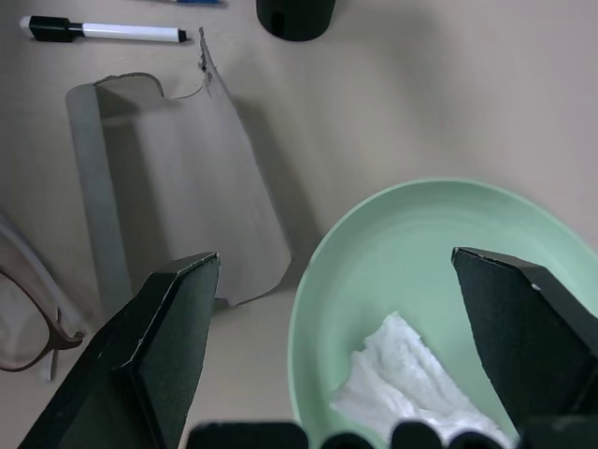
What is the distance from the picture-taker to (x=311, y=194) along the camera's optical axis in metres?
0.190

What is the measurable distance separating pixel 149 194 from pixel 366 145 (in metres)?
0.120

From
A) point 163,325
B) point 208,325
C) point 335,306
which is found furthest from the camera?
point 335,306

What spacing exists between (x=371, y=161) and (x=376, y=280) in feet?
0.226

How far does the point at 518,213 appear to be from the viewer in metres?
0.193

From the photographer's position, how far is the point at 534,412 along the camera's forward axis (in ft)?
0.227

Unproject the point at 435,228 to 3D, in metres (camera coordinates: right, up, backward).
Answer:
(0.075, -0.002, -0.193)

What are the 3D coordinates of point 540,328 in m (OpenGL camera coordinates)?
(0.045, -0.019, -0.066)

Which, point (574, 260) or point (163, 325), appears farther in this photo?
point (574, 260)

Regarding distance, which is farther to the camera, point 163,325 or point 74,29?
point 74,29

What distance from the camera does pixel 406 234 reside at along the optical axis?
7.48 inches

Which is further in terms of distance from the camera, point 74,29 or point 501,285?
point 74,29

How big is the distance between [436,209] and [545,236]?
61 millimetres

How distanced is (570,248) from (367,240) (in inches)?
4.37

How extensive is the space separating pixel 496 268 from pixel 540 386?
0.078 feet

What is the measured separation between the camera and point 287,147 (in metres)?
0.196

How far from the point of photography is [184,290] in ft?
0.241

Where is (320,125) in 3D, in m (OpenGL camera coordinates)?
(0.015, 0.056, -0.208)

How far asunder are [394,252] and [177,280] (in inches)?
5.34

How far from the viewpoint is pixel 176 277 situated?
0.074m

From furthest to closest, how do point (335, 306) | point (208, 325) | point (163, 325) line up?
point (335, 306), point (208, 325), point (163, 325)

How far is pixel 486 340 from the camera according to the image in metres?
0.084

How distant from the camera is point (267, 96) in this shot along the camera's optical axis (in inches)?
8.11
